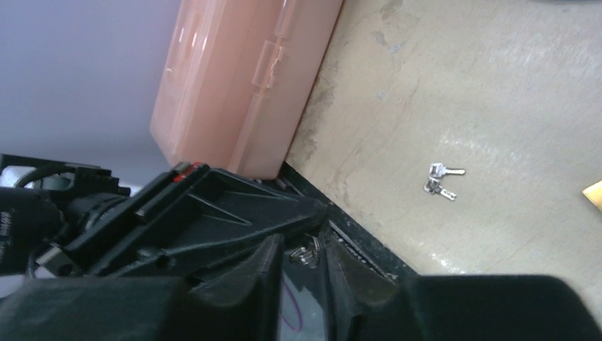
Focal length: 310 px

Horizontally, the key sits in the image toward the right.
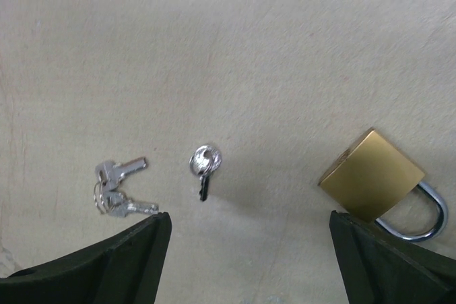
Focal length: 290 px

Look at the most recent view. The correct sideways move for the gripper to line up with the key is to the left.
